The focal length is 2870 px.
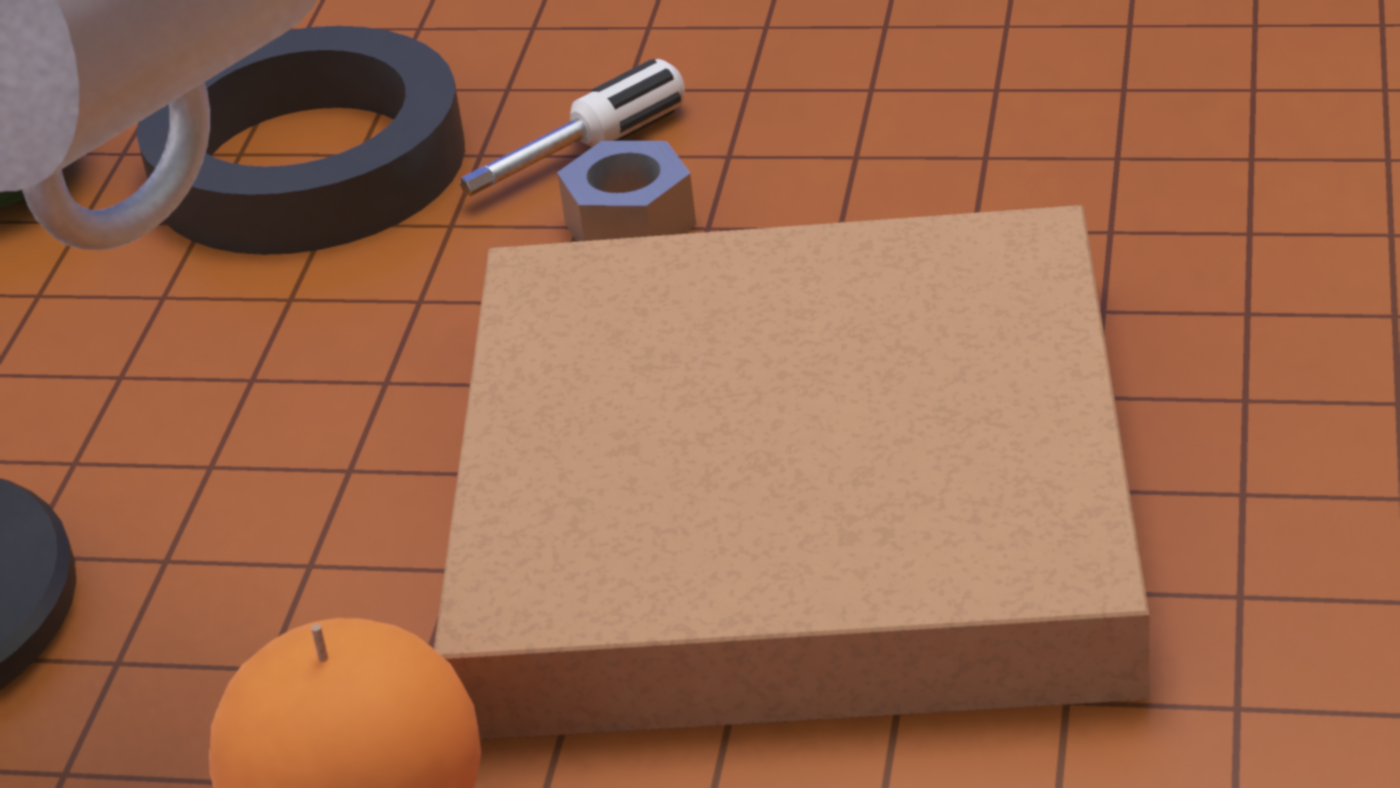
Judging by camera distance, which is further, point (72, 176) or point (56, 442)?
point (72, 176)

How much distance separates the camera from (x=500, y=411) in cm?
82.2

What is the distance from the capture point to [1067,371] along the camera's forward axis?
31.90 inches

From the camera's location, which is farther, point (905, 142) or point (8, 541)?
point (905, 142)

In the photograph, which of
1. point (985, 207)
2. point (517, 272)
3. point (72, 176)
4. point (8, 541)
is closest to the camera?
point (8, 541)

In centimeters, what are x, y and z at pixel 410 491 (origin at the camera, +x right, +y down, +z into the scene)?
(-8.5, 2.9, 84.6)

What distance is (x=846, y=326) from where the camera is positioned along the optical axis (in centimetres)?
83.8

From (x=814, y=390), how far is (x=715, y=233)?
8.9 centimetres

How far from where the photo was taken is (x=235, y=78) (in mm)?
1011

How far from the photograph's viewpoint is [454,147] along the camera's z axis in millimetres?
981

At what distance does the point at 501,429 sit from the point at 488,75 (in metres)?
0.256

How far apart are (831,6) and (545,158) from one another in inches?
5.31

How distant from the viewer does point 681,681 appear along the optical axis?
743mm

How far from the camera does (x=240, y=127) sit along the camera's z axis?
3.350ft

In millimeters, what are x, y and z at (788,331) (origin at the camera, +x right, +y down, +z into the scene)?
(26, -18, 839)

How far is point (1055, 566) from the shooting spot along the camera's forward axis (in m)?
0.744

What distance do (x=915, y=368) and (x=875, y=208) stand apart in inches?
5.32
